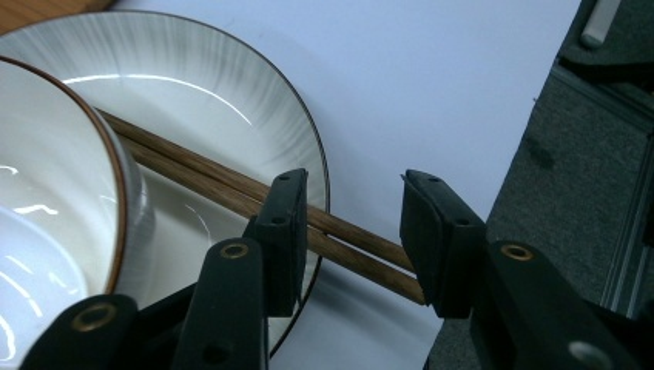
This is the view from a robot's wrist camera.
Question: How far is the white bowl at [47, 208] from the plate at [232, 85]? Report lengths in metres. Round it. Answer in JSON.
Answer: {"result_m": 0.09}

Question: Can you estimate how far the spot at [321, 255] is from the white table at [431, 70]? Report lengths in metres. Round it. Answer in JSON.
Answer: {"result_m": 0.13}

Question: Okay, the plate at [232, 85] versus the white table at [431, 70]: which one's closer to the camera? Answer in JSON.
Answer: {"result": "plate"}

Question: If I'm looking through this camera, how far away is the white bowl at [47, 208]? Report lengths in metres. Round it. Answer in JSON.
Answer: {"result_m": 0.13}

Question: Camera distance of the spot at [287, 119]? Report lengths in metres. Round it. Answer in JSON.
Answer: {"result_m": 0.15}

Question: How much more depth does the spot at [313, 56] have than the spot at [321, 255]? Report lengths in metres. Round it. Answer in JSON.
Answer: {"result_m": 0.06}

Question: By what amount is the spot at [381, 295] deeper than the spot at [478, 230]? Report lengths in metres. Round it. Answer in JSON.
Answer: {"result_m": 0.08}

